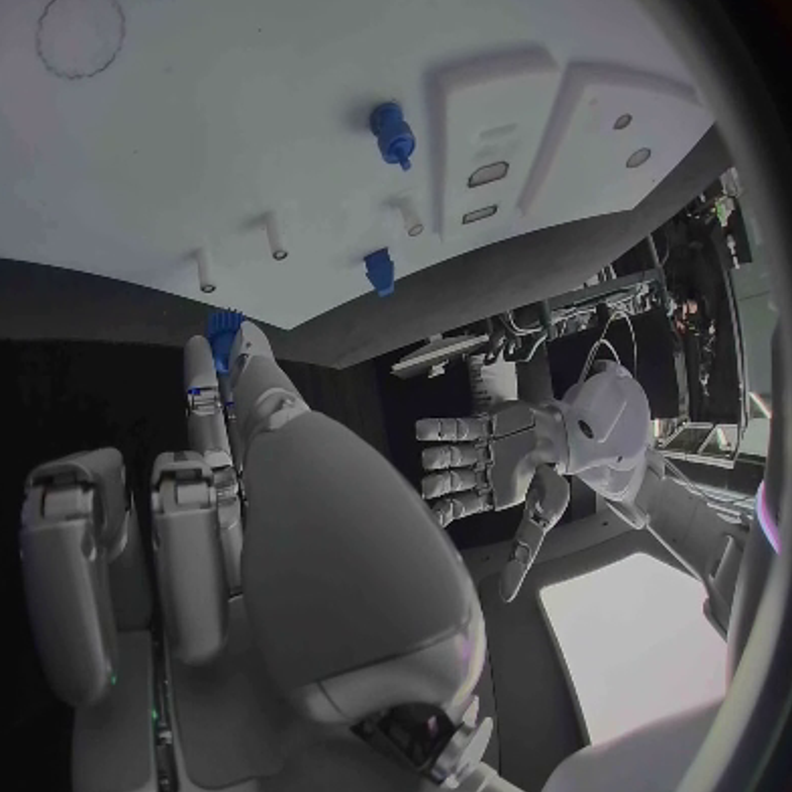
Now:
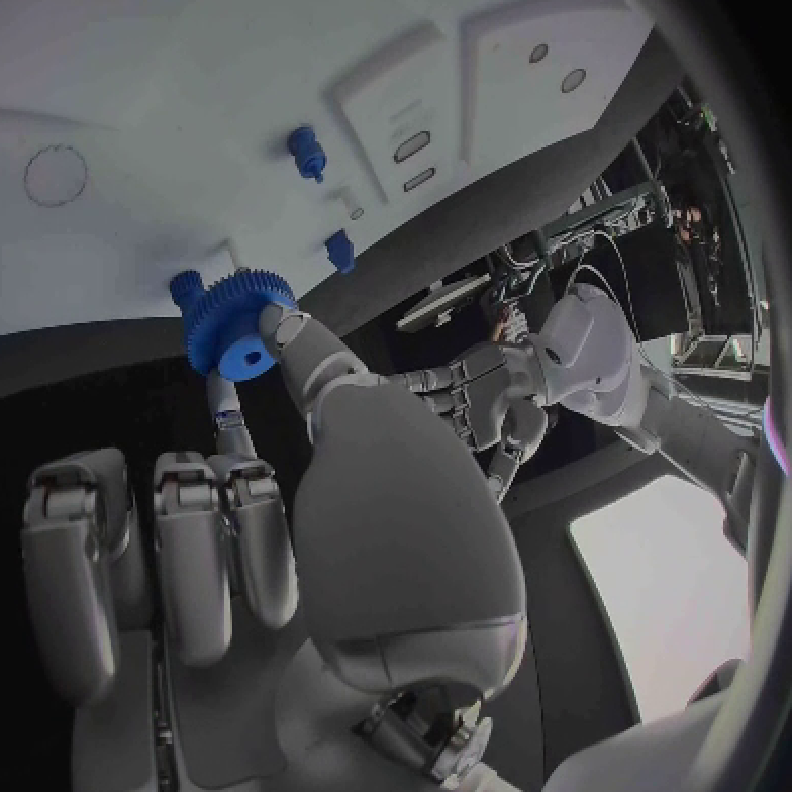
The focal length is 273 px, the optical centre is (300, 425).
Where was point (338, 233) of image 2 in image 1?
[381, 251]
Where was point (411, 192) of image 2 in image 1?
[467, 226]
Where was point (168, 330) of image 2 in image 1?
[171, 312]
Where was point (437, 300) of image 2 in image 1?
[435, 351]
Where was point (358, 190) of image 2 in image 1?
[419, 206]
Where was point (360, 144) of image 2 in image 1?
[441, 152]
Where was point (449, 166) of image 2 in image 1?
[508, 210]
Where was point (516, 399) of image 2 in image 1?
[540, 464]
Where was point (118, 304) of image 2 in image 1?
[120, 257]
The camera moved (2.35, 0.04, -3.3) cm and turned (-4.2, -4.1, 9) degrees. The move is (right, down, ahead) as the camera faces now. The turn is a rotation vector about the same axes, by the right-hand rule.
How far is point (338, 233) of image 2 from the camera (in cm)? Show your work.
Match in image 1: (381, 251)
Lens distortion: too large to triangulate
Estimated depth ≈ 20.3 cm
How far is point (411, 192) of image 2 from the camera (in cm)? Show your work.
Match in image 1: (467, 226)
Lens distortion: too large to triangulate
Estimated depth ≈ 17.5 cm
